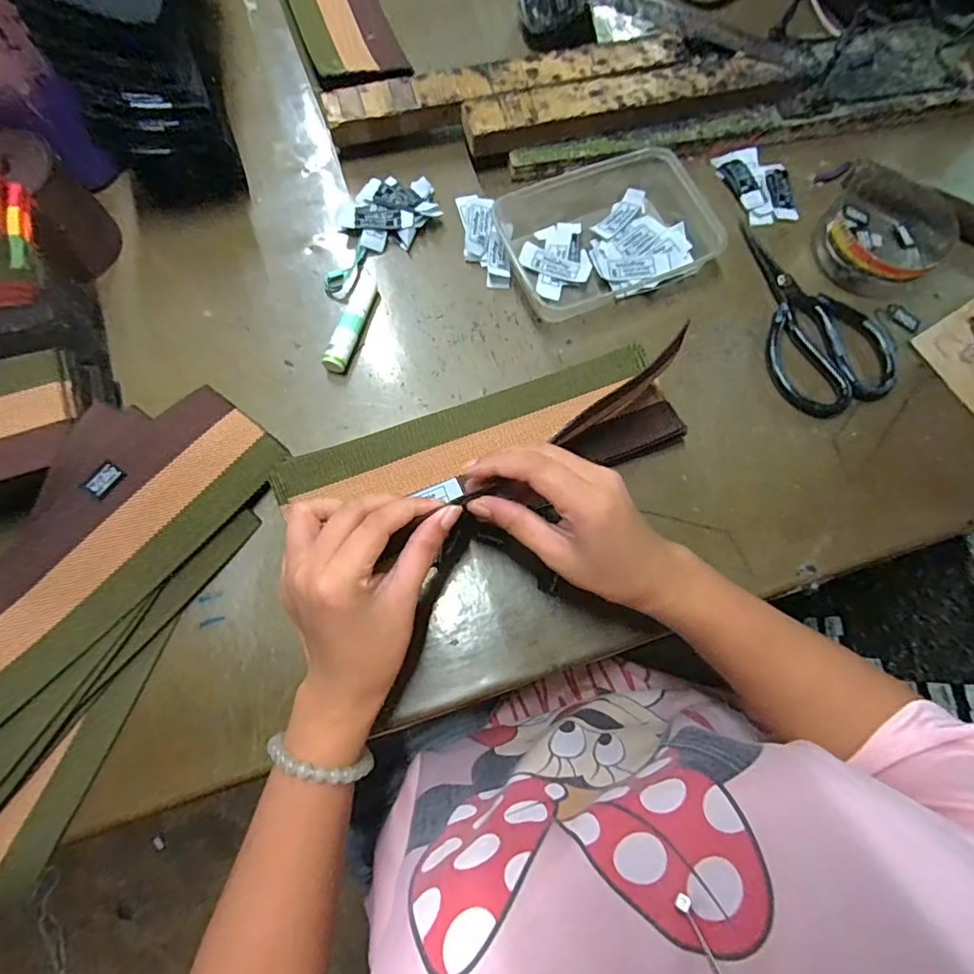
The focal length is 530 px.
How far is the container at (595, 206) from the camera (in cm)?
44.4
